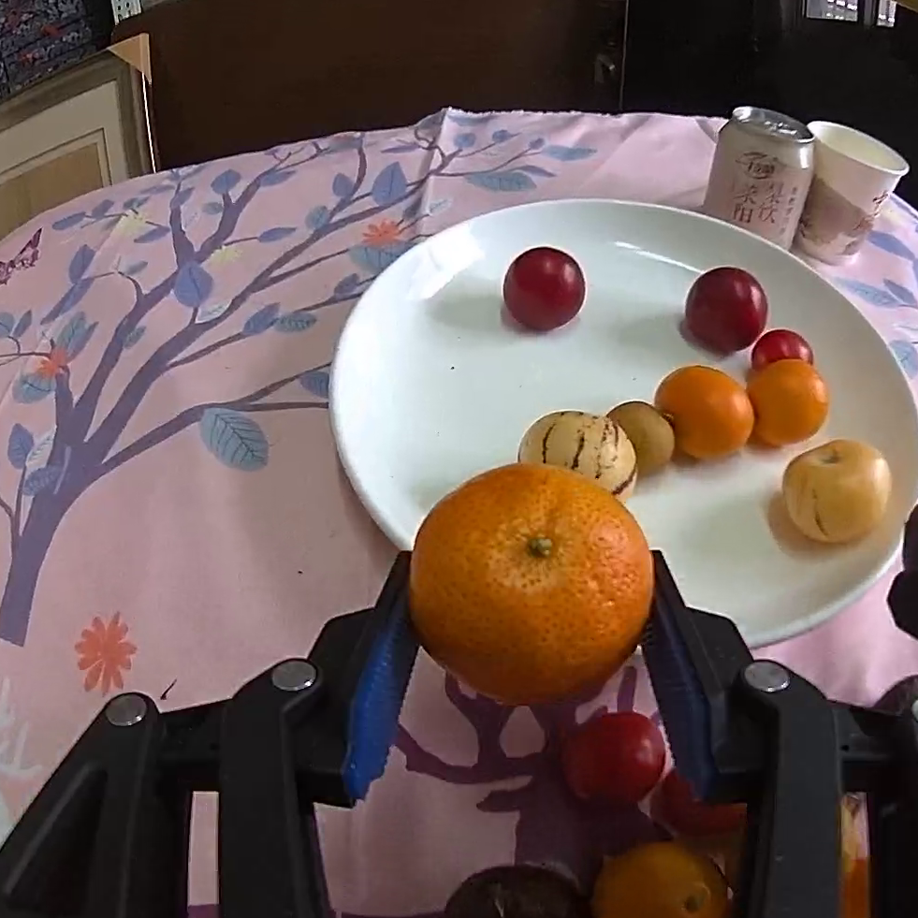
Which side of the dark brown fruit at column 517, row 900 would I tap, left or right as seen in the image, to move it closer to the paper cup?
left
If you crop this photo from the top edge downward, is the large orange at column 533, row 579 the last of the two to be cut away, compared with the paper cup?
yes
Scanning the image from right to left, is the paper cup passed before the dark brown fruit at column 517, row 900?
yes
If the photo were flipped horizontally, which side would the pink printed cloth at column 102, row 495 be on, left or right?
right
